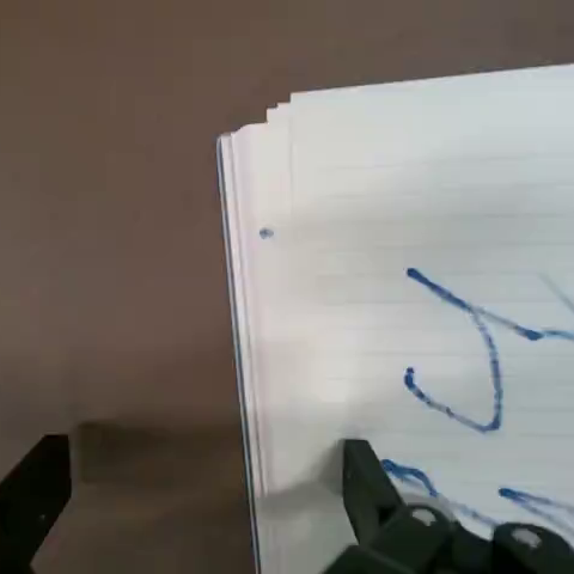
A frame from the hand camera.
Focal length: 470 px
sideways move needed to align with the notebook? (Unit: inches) 2.5 in right
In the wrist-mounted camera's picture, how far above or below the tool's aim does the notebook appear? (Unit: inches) 2.8 in up
